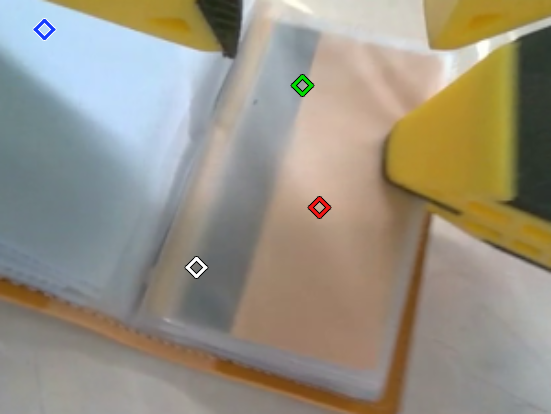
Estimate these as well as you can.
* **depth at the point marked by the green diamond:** 0.15 meters
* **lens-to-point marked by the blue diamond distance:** 0.12 meters
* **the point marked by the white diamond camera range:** 0.12 meters
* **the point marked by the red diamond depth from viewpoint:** 0.14 meters
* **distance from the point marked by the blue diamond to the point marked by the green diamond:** 0.06 meters
